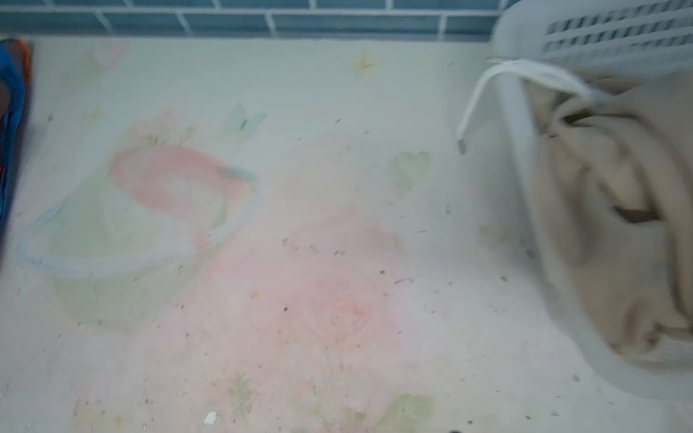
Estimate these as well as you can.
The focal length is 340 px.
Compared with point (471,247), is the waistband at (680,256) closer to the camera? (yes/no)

yes

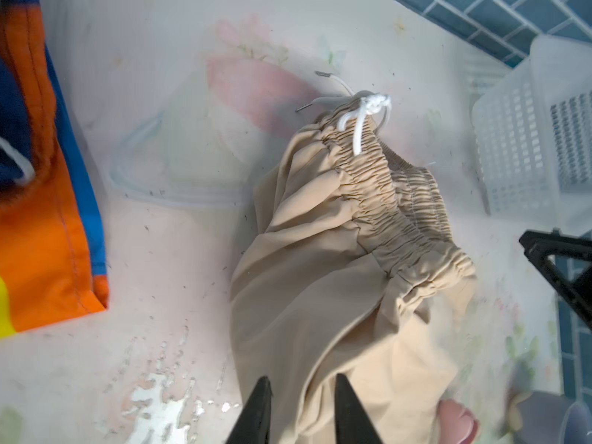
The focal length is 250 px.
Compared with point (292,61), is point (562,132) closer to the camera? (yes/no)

no

